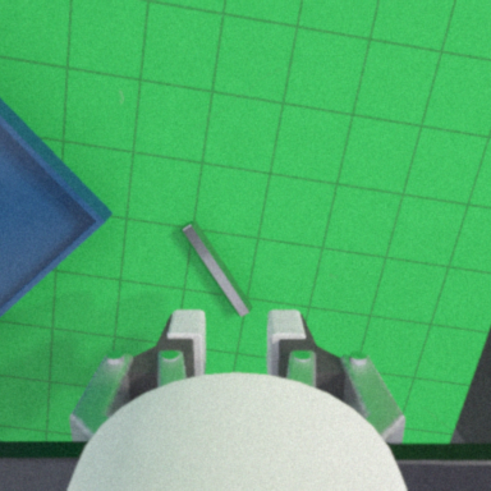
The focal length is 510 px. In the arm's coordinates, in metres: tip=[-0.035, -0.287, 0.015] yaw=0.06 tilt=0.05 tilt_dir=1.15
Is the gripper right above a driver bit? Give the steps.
Driver bit: pixel (216, 267)
Going straight down, the gripper lands at: (233, 277)
Offset right in the image ~ -0.008 m
Offset up in the image ~ 0.006 m
Image right, in the arm's axes = (cos(yaw), sin(yaw)) = (cos(0.06), sin(0.06)) = (0.998, 0.060)
Image up, in the arm's axes = (-sin(yaw), cos(yaw)) = (-0.060, 0.998)
Move = offset right * image right + offset up * image up = -0.008 * (0.998, 0.060) + 0.006 * (-0.060, 0.998) = (-0.008, 0.006) m
New position = tip + move = (-0.035, -0.287) + (-0.008, 0.006) = (-0.043, -0.281) m
Distance to move = sqrt((-0.008)**2 + 0.006**2) = 0.010 m
Lined up (within 0.02 m)? 0.010 < 0.02, so yes
